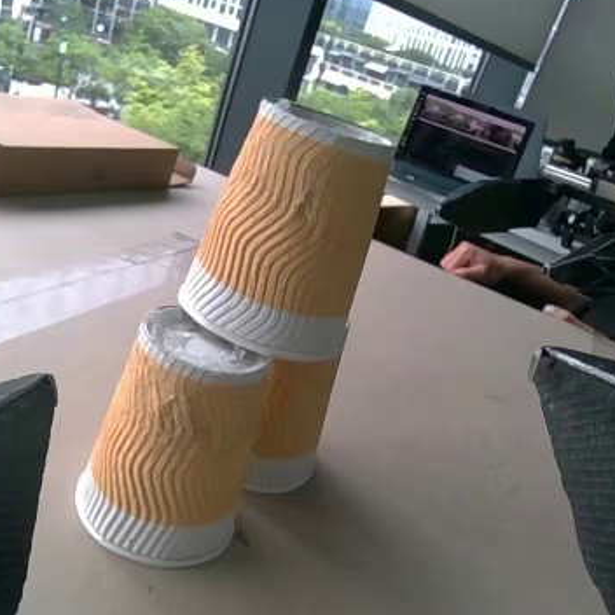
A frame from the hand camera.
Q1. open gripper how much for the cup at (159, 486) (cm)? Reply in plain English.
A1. I'd put it at 5.7 centimeters.

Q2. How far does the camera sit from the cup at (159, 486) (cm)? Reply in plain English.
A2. About 25.3 centimeters from the camera.

